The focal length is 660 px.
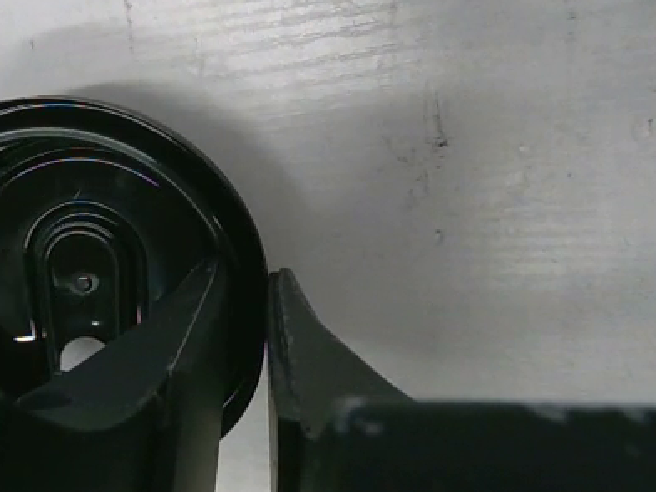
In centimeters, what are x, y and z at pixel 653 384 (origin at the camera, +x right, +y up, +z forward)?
(7.3, -3.1, 15.6)

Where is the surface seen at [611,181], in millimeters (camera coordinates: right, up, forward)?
(59, 14, 142)

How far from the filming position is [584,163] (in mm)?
142

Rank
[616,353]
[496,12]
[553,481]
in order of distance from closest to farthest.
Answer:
[553,481]
[496,12]
[616,353]

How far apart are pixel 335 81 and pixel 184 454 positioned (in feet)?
0.293

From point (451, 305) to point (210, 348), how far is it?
68 mm

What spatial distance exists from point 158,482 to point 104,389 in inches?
0.63

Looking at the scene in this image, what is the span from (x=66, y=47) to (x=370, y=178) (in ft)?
0.263

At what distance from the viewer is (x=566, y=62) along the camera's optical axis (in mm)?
136

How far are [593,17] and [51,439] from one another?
0.129 metres

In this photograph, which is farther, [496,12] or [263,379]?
[263,379]

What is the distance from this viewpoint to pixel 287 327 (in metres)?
0.104

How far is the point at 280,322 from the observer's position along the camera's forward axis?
0.108 meters

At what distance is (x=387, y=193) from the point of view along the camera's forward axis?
151 millimetres

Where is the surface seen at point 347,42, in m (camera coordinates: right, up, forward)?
(0.004, 0.044, 0.141)

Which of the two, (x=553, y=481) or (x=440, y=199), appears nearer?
(x=553, y=481)

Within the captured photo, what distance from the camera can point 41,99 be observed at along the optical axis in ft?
0.469

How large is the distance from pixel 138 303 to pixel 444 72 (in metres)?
0.091

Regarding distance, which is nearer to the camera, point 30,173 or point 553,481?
point 553,481

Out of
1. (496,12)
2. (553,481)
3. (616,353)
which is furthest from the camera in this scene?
(616,353)

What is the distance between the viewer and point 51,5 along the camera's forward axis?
0.490ft

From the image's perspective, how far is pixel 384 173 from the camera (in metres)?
0.150

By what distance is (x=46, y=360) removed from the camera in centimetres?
16.7
